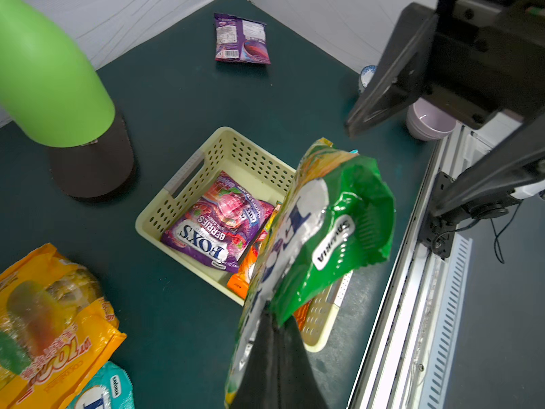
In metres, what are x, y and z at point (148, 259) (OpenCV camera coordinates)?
(-0.194, 0.080, 0.368)

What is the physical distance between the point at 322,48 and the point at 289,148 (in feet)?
1.245

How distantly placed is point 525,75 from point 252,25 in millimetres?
622

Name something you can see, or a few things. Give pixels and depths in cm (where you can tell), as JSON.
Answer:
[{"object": "dark purple candy bag", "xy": [242, 38], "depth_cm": 55.1}, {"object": "lilac bowl", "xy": [428, 124]}]

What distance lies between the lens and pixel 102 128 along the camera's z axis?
239 millimetres

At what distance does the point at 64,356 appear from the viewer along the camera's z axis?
275mm

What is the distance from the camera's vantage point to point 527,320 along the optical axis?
45.2 cm

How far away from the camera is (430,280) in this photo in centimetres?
44.0

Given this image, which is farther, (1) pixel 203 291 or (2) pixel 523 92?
(1) pixel 203 291

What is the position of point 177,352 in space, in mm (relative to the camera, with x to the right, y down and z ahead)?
(-134, 196, 334)

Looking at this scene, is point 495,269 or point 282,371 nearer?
point 282,371

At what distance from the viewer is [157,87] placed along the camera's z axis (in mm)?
483

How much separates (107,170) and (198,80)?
264 mm

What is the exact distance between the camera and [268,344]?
75mm

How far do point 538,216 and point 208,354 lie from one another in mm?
817

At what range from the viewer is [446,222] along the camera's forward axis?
1.572ft

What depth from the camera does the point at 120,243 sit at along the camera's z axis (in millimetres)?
368

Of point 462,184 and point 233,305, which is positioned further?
point 233,305
